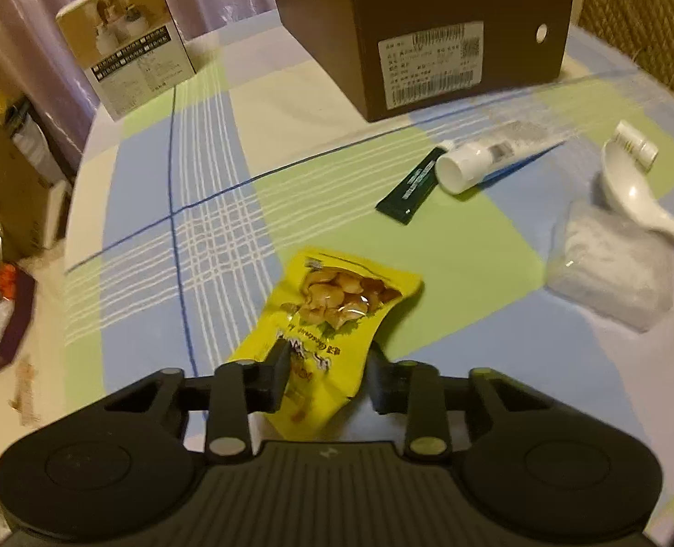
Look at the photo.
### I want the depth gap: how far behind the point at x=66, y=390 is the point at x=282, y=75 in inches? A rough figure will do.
6

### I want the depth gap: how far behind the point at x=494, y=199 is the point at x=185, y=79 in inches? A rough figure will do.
6

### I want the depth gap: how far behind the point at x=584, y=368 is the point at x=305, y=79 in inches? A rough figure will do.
7

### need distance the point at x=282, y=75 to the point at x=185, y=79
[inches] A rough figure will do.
6

